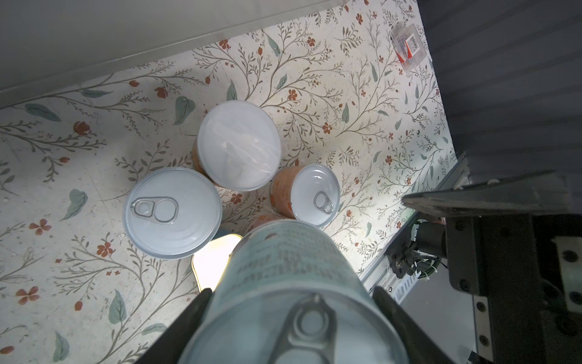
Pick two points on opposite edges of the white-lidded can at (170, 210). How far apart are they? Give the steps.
Physical size ≈ 7.3 cm
Opposite edges: (142, 180), (202, 246)
Size in pixels = sqrt((202 - 142)^2 + (246 - 180)^2) = 89 px
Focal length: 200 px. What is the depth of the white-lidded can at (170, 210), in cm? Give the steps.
Distance = focal length * physical size / size in pixels = 200 * 7.3 / 89 = 16.4 cm
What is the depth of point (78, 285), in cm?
19.1
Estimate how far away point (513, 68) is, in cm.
43.9
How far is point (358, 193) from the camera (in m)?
0.372
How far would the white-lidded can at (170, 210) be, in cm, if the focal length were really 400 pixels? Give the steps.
Distance = focal length * physical size / size in pixels = 400 * 7.3 / 89 = 32.8 cm
